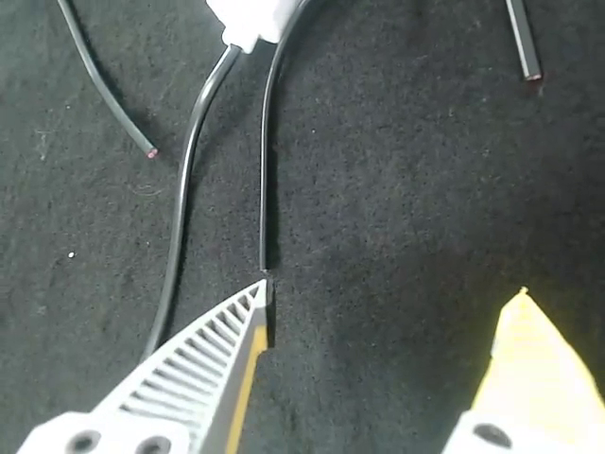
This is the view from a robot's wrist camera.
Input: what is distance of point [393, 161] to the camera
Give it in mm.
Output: About 140 mm.
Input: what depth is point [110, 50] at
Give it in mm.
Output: Roughly 179 mm from the viewpoint.
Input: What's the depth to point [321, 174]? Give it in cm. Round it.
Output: I'd estimate 15 cm.
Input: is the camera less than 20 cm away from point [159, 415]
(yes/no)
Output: Yes
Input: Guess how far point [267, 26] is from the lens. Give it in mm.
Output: 144 mm from the camera.
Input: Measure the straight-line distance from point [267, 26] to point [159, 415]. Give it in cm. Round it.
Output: Estimated: 12 cm.
